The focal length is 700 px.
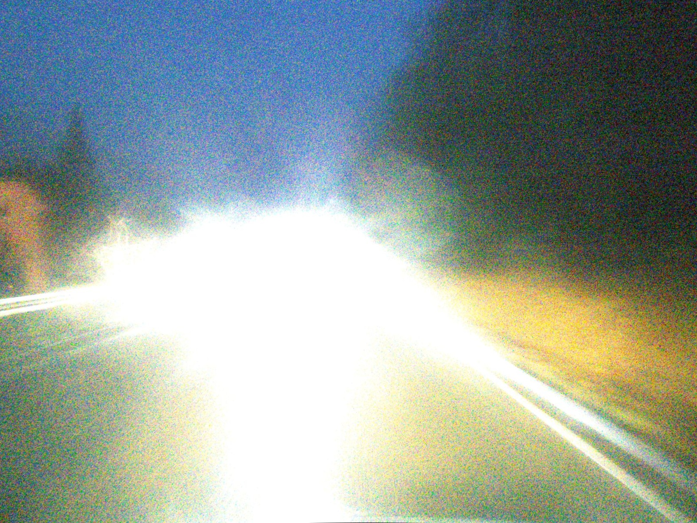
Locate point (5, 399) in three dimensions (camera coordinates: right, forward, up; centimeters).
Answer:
(-360, 748, -138)

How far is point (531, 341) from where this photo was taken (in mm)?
12709

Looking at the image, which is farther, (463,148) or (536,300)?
(463,148)

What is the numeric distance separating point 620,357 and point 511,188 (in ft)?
62.4

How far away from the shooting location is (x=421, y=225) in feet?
174

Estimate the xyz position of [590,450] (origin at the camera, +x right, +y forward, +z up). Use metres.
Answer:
(2.03, 5.87, -1.51)

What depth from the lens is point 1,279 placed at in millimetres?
38317

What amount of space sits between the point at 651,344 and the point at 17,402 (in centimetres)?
763

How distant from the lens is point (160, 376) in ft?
30.3

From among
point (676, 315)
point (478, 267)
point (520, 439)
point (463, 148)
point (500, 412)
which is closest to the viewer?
point (520, 439)

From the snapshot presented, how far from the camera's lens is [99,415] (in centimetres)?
694

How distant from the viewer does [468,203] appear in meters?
34.9

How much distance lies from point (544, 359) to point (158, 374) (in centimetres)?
542

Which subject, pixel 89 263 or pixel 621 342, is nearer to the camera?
pixel 621 342

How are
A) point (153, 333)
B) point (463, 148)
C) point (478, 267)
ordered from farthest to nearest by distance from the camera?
point (463, 148) > point (478, 267) > point (153, 333)

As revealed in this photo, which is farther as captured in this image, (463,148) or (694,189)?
(463,148)

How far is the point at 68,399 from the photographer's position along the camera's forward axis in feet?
24.6

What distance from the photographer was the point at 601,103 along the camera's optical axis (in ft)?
56.9

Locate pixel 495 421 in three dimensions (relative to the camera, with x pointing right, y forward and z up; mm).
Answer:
(1428, 6816, -1482)

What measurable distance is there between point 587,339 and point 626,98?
953cm

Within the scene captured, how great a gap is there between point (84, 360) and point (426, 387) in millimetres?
5051

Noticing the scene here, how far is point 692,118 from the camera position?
14.2m

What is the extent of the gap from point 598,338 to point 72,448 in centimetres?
765
